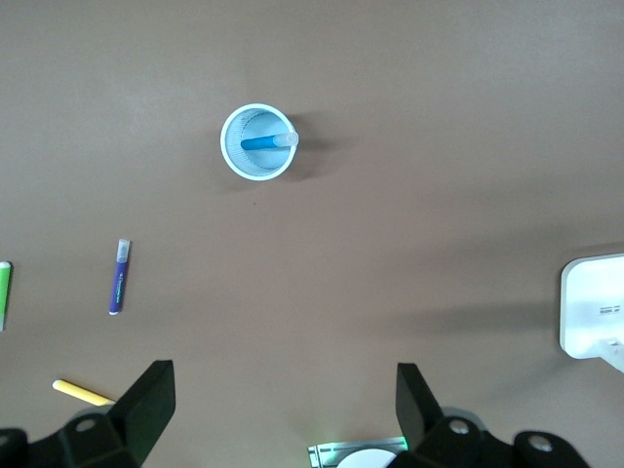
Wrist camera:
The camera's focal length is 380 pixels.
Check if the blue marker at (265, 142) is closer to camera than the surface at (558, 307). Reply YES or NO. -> YES
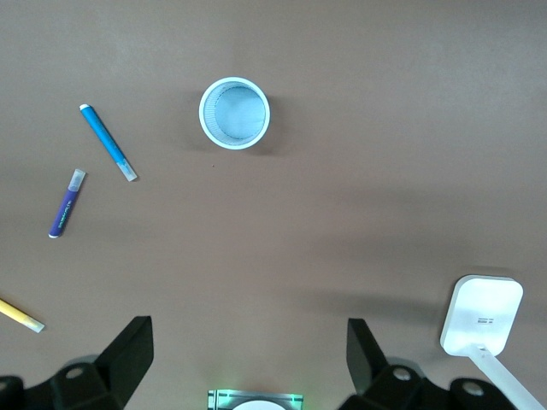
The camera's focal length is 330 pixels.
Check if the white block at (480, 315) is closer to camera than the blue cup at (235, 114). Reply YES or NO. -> NO
